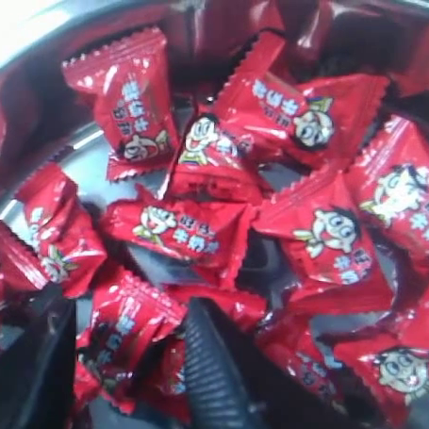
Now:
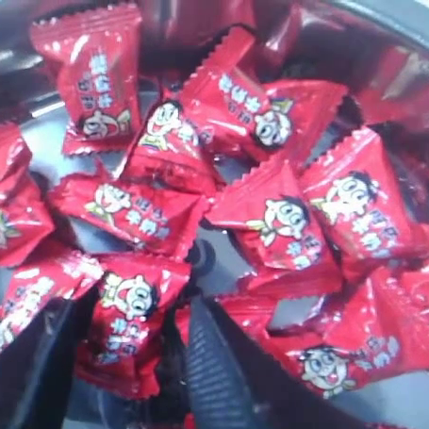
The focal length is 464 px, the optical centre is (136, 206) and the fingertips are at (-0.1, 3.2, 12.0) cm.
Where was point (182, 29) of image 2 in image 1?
[210, 42]
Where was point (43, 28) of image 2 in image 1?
[75, 66]
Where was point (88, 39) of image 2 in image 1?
[117, 68]
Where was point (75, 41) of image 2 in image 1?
[106, 73]
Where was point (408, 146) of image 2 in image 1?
out of view
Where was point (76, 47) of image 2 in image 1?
[108, 78]
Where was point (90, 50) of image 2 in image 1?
[121, 78]
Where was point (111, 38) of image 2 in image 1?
[139, 64]
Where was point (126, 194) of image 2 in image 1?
[171, 214]
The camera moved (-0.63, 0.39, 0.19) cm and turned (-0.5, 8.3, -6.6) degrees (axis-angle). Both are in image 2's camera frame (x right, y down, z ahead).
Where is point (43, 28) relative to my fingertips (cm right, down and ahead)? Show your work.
In image 1: (75, 66)
Lens distortion: small
With the camera's turn undone = (75, 66) rotated by (0.5, -8.3, 6.6) degrees = (22, 47)
Parallax in x = 22 - 43 = -21 px
Pixels from centre = 22 - 136 = -114 px
Depth = (focal length * move right - pixels from centre * move ahead) / parallax = (464 * (-0.63) - (-114) * 0.19) / (-21) = (-292.32 - (-21.66)) / (-21) = -270.66 / (-21) = 12.9 cm
Right of the camera = (x - centre x) * depth / focal length = (43 - 136) * 12.9 / 464 = -2.6 cm
Down from the camera = (y - centre y) * depth / focal length = (28 - 206) * 12.9 / 464 = -4.9 cm
Offset = (right, down, depth) - fingertips = (-2.6, -4.9, 12.9) - (-0.1, 3.2, 12.0) = (-2.5, -8.1, 0.9) cm
Between the fingers? no
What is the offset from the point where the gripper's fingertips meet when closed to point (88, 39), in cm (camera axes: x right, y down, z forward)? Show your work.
In image 1: (117, 68)
Lens distortion: small
With the camera's turn undone = (117, 68) rotated by (0.5, -8.3, 6.6) degrees = (65, 56)
Parallax in x = 65 - 88 = -23 px
Pixels from centre = 65 - 136 = -71 px
Depth = (focal length * move right - pixels from centre * move ahead) / parallax = (464 * (-0.63) - (-71) * 0.19) / (-23) = (-292.32 - (-13.49)) / (-23) = -278.83 / (-23) = 12.1 cm
Right of the camera = (x - centre x) * depth / focal length = (88 - 136) * 12.1 / 464 = -1.3 cm
Down from the camera = (y - centre y) * depth / focal length = (39 - 206) * 12.1 / 464 = -4.4 cm
Offset = (right, down, depth) - fingertips = (-1.3, -4.4, 12.1) - (-0.1, 3.2, 12.0) = (-1.2, -7.6, 0.1) cm
Between the fingers? no
